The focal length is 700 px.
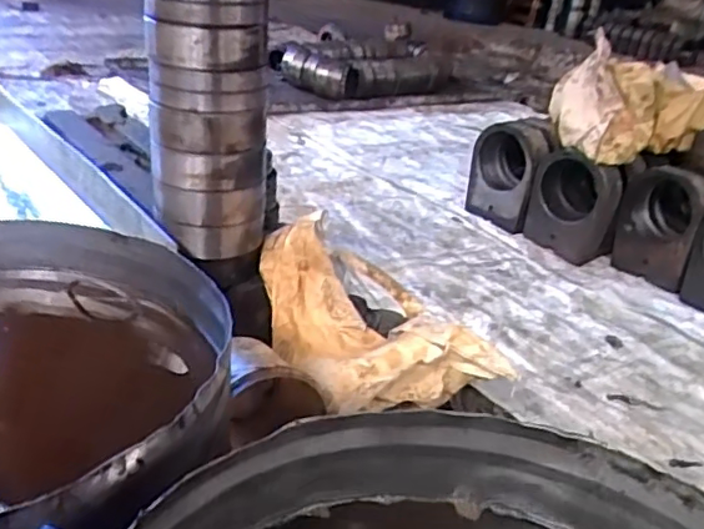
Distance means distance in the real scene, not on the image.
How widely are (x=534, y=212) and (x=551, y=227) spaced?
1.90 inches

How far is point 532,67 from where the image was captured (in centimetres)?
277.6

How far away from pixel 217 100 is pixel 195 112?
3.9 centimetres

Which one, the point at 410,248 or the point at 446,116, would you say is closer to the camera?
the point at 410,248

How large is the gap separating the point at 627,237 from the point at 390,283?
600 millimetres

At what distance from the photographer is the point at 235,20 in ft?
2.978

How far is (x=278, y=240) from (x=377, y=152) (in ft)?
2.658

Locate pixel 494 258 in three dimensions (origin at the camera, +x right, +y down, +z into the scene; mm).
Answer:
(309, -12, 1507)

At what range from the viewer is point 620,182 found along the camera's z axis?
4.756 feet

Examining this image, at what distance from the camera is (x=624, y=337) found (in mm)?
1332

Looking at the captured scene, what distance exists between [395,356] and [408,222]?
2.293 feet

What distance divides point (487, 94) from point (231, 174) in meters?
1.454

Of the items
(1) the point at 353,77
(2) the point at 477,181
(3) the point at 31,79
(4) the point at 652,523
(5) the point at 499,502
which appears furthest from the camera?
(3) the point at 31,79

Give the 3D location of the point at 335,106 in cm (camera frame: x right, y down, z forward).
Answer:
(-5.1, -47.9, 211.7)

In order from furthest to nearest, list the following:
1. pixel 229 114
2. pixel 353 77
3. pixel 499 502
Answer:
pixel 353 77 → pixel 229 114 → pixel 499 502

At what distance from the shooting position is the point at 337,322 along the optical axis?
105.6cm

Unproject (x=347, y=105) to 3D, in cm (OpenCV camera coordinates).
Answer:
(-1.3, -48.5, 212.6)

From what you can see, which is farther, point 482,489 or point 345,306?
point 345,306

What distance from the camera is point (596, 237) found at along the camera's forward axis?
1.505m

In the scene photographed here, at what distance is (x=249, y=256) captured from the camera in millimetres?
1121

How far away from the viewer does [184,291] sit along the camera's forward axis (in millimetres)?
809

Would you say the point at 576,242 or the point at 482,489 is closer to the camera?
the point at 482,489

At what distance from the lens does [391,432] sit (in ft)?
1.921
